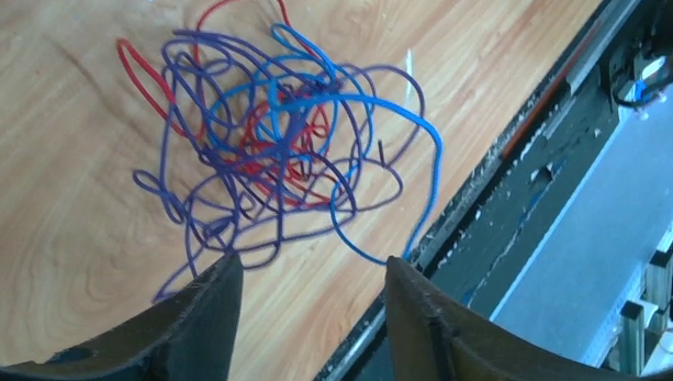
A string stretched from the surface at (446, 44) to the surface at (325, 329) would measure 8 inches.
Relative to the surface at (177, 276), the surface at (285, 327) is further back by 2 inches.
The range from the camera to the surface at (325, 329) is 12 inches.
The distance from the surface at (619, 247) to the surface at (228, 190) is 25 inches.
